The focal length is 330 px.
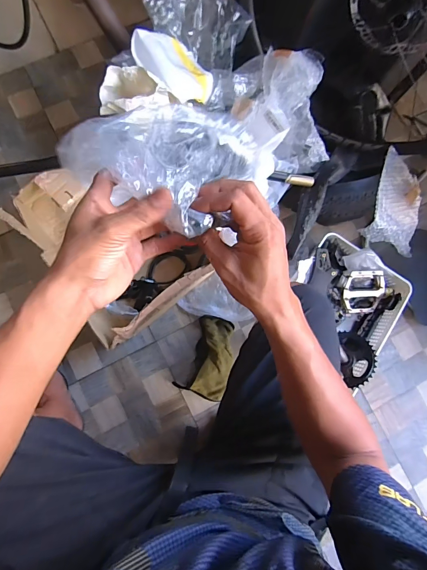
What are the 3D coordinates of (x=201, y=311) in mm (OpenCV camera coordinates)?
(-28, 64, 816)

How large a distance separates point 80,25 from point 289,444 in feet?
3.782

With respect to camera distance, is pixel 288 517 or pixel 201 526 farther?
pixel 288 517

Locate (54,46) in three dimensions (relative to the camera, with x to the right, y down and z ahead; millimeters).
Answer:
(-427, -642, 889)

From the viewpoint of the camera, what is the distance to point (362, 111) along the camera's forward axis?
0.759 m

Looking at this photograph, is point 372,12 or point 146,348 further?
point 146,348

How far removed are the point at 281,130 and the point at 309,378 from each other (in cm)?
47.9

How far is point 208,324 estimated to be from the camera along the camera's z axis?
2.609 ft

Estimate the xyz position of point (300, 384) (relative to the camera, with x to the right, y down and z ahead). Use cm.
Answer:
(9.6, 11.0, 37.2)

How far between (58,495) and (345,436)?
0.336m

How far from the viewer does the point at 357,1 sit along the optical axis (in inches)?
23.71

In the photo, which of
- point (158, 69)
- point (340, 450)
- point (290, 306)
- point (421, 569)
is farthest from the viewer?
point (158, 69)

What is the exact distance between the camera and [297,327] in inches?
13.73

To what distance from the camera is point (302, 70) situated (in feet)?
2.080

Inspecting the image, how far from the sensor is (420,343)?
0.851 metres

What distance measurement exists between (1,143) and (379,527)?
1.034m

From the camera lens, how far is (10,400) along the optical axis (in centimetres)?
28.2

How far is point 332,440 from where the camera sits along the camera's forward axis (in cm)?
37.8

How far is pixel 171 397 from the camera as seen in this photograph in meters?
0.794

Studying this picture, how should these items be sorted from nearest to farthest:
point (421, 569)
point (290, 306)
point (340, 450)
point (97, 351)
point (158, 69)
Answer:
1. point (421, 569)
2. point (290, 306)
3. point (340, 450)
4. point (158, 69)
5. point (97, 351)

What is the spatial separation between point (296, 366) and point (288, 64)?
58.8cm

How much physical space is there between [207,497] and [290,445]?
0.135m

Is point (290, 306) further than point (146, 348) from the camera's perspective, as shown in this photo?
No
